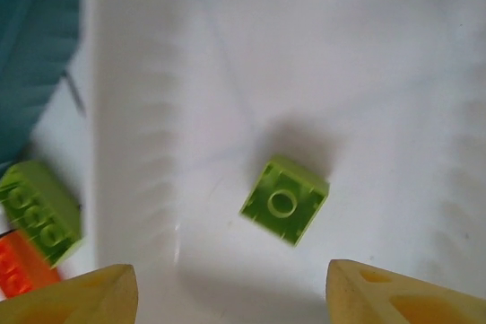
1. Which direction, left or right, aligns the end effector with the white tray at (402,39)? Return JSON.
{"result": "right"}
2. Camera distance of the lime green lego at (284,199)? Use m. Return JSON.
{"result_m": 0.170}
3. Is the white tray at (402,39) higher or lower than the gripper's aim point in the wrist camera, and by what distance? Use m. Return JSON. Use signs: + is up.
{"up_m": 0.046}
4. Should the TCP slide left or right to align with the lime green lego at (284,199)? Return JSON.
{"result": "right"}
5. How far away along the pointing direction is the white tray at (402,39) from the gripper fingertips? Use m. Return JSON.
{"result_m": 0.100}
